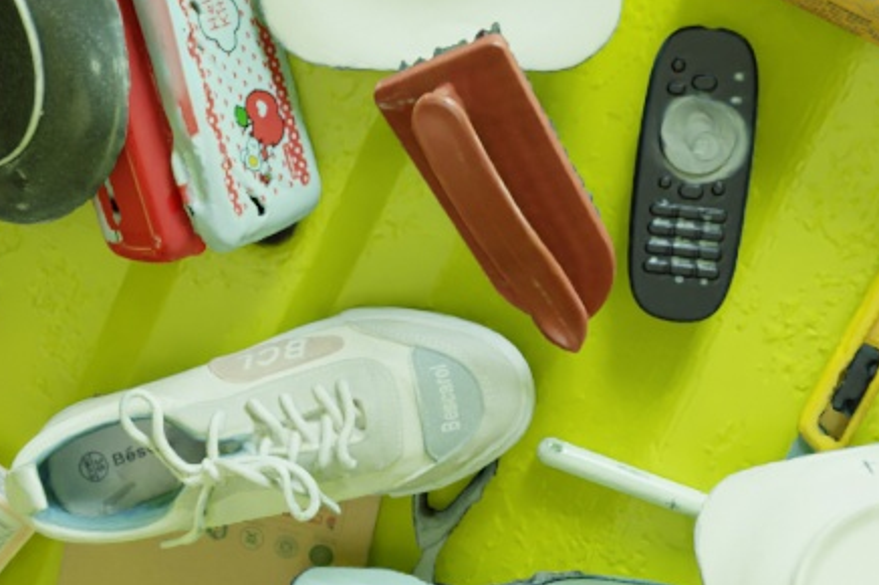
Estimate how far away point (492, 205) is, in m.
0.777
